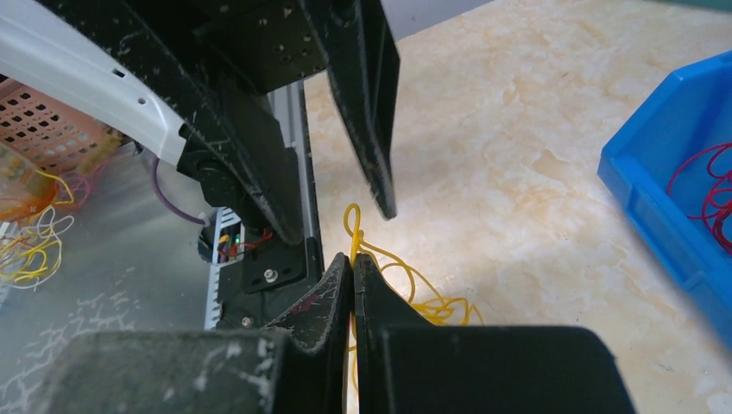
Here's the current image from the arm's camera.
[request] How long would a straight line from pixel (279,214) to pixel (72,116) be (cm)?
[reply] 64.4
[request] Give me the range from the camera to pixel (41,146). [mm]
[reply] 613
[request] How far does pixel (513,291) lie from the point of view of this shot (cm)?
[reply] 30.6
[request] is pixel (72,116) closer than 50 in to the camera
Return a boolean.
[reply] True
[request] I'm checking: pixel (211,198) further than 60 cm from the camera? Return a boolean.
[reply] False
